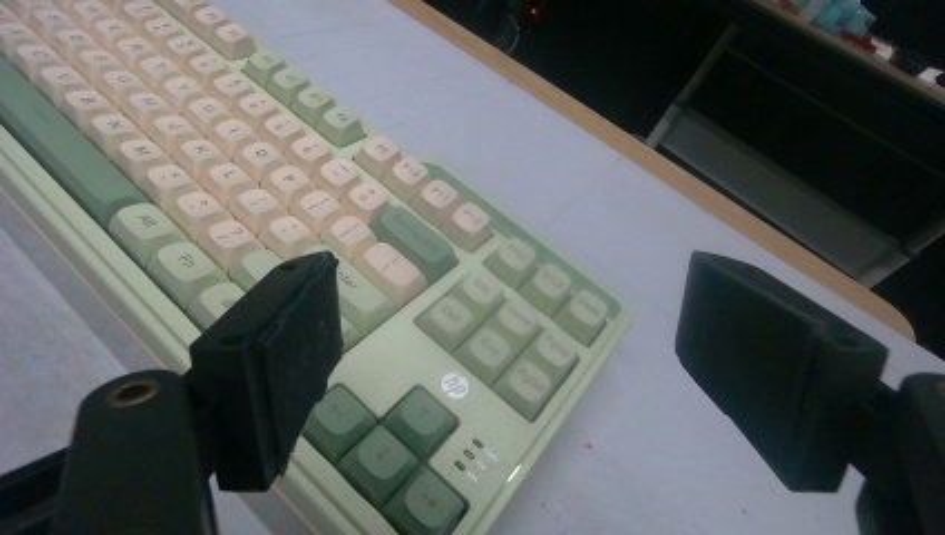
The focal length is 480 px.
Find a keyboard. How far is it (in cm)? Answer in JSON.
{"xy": [195, 170], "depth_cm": 19.6}
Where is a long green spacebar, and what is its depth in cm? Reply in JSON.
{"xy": [63, 150], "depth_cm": 17.9}
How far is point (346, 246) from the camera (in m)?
0.192
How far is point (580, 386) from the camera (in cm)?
18.8
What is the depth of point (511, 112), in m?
0.386
